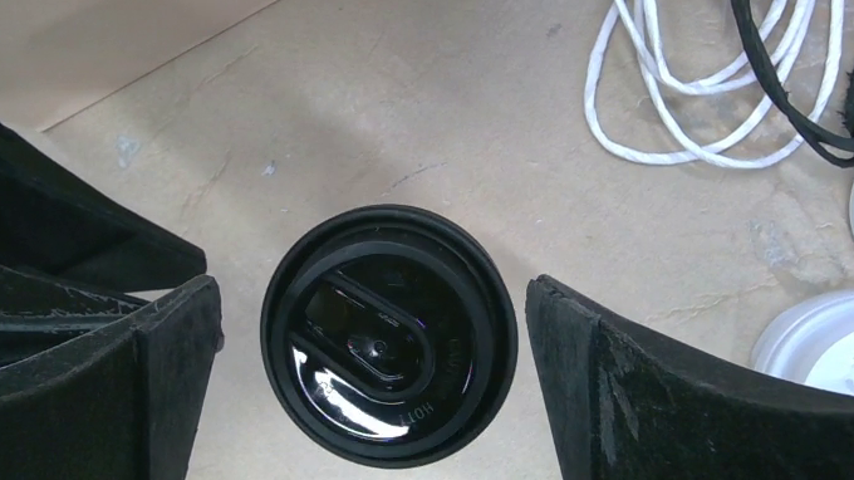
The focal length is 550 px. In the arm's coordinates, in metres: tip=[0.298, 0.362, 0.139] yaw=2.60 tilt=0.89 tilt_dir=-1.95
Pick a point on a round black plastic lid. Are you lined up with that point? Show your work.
Round black plastic lid: at (388, 316)
Going straight down, the gripper lands at: (386, 277)
Error right in the image ≈ 0.001 m
Error up in the image ≈ -0.012 m
Image right, in the arm's axes = (cos(yaw), sin(yaw)) = (cos(2.60), sin(2.60)) = (-0.857, 0.516)
Image up, in the arm's axes = (-sin(yaw), cos(yaw)) = (-0.516, -0.857)
Move = error right * image right + error up * image up = 0.001 * (-0.857, 0.516) + (-0.012) * (-0.516, -0.857) = (0.005, 0.011) m
Target = tip + move = (0.298, 0.362) + (0.005, 0.011) = (0.303, 0.373) m
Distance to move = sqrt(0.005^2 + 0.011^2) = 0.012 m
Lined up (within 0.02 m)? 0.012 < 0.02, so yes
